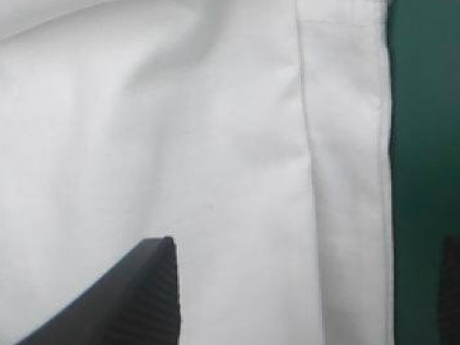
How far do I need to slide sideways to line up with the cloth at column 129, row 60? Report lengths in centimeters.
5.4 left

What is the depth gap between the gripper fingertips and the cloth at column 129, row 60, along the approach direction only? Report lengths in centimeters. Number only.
8.9

